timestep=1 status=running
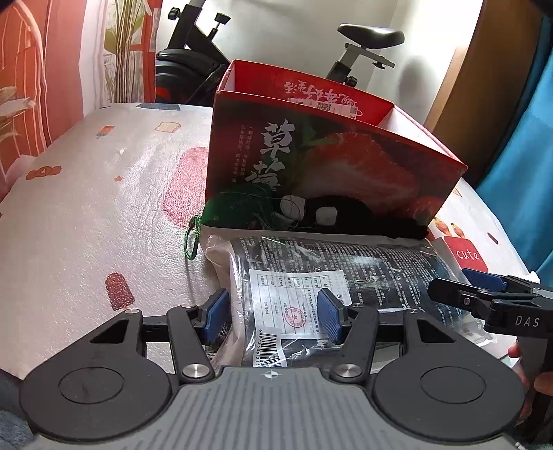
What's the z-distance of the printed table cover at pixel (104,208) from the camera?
24.0 cm
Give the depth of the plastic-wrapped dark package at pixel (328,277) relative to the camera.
16.3 cm
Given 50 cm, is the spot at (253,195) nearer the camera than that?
Yes
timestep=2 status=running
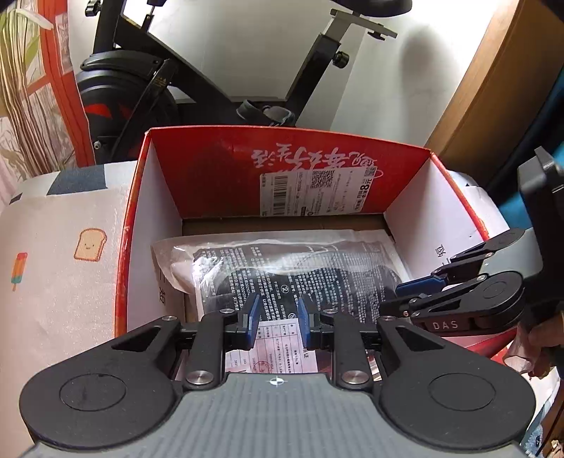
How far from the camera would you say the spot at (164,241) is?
18.6 cm
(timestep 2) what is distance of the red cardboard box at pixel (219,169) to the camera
23.4 cm
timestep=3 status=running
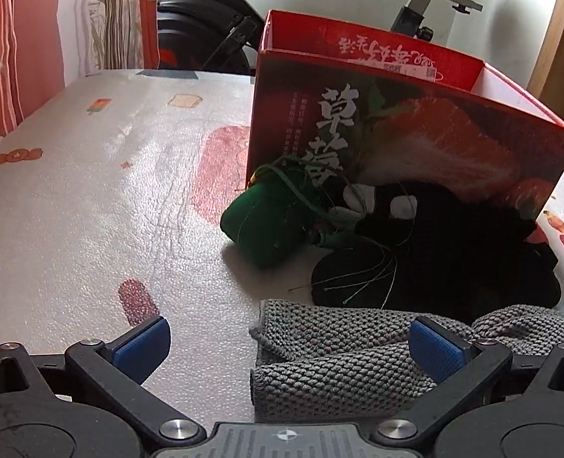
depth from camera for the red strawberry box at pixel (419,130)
26.7 cm
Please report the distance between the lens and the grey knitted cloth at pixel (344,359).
17.2 cm
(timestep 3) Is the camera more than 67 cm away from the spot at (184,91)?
No
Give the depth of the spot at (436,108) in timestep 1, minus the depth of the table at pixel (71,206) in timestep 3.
33.1 cm
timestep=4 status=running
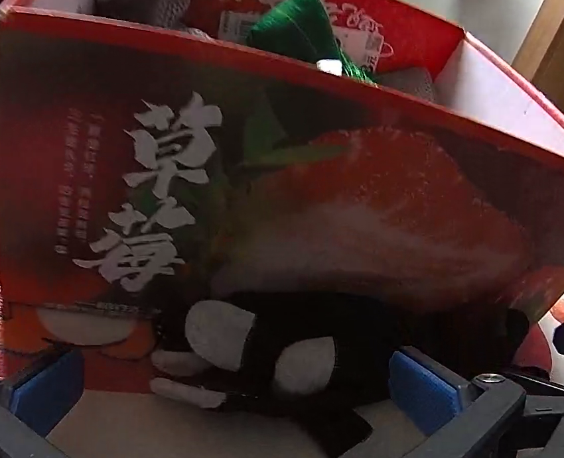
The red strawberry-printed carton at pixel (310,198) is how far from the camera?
17.6 cm
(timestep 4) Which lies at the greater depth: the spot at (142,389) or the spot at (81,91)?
The spot at (142,389)
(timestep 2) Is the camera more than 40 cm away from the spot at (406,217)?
No
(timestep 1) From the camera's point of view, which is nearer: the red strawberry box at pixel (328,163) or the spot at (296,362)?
The spot at (296,362)
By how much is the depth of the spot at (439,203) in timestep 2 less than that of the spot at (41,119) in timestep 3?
12.6 cm
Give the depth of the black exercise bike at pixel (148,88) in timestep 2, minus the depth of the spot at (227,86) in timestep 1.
28.6 cm
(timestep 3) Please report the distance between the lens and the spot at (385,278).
24.0 cm
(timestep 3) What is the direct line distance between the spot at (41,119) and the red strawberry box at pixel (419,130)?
42.9 cm
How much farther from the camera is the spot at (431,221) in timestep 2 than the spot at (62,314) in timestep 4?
7.2 cm
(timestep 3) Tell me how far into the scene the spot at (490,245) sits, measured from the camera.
29.1 cm
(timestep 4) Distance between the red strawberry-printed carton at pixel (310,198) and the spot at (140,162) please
6.1 cm
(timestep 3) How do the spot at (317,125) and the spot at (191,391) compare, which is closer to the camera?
The spot at (191,391)
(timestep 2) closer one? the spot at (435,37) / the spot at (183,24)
The spot at (435,37)
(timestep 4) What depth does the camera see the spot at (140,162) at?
15.4 cm
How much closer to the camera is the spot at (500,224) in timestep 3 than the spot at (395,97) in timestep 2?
38.5 cm
